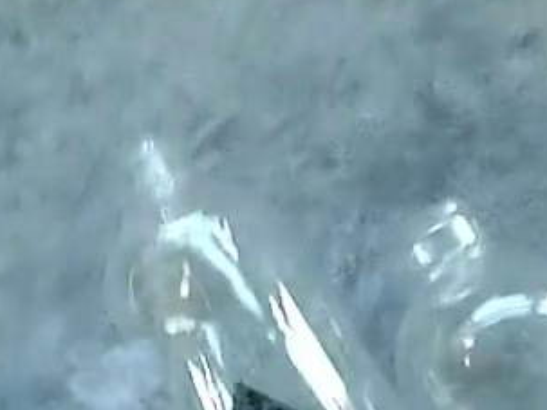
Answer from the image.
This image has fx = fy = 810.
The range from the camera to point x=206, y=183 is 202 mm.
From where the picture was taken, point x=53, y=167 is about 205 mm away.
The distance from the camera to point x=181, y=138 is 209 mm.
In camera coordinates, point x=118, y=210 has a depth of 198 mm.
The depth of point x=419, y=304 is 183 mm.
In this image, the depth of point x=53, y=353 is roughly 178 mm.
